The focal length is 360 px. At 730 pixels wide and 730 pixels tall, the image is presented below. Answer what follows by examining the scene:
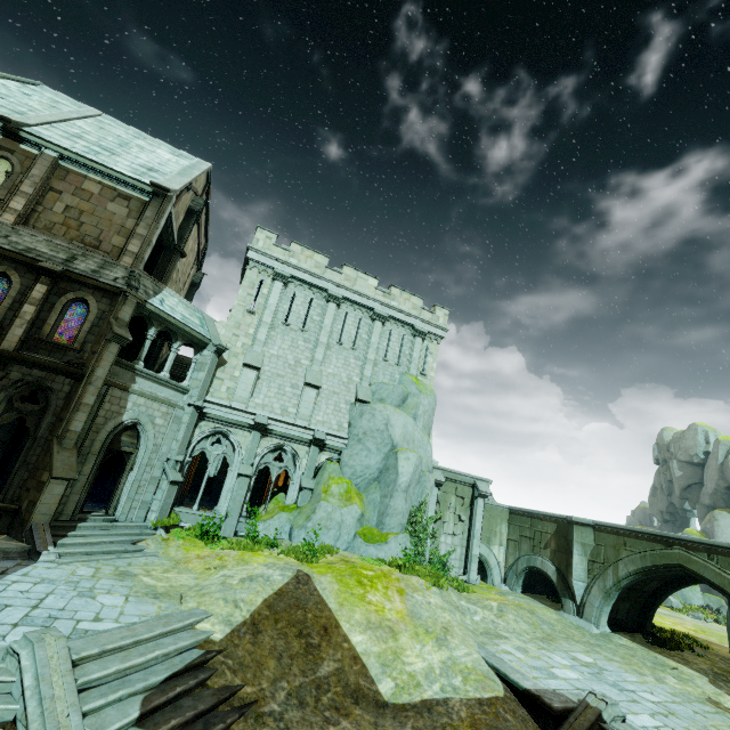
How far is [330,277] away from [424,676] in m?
19.4

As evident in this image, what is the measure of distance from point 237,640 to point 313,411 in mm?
11656

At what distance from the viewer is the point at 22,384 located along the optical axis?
1267 cm

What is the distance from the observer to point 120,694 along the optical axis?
6473mm

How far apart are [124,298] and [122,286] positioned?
519 mm

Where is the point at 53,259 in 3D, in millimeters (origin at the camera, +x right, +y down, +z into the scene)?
(-11986, -4054, 14023)

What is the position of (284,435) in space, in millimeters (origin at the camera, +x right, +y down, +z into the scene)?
(-4234, 3694, 19219)

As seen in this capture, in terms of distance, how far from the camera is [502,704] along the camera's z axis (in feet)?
31.2

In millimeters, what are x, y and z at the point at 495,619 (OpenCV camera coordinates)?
(5331, 10406, 14898)

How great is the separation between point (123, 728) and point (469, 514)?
19947 millimetres

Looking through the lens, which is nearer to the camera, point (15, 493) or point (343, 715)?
point (343, 715)

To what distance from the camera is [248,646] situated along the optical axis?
9172mm

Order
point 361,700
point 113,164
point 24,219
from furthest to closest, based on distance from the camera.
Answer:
1. point 113,164
2. point 24,219
3. point 361,700

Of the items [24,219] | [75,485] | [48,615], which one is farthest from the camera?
[24,219]

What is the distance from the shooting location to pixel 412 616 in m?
12.5

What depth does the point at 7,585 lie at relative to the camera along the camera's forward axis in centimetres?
891

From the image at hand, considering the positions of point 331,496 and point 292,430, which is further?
point 292,430

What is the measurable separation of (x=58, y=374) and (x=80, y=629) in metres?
8.96

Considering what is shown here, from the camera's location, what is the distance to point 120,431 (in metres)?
14.8

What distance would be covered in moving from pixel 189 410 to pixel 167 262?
8933 mm

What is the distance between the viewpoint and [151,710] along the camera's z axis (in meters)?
6.55

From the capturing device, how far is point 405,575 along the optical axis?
14930 millimetres

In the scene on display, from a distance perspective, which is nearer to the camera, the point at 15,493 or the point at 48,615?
the point at 48,615
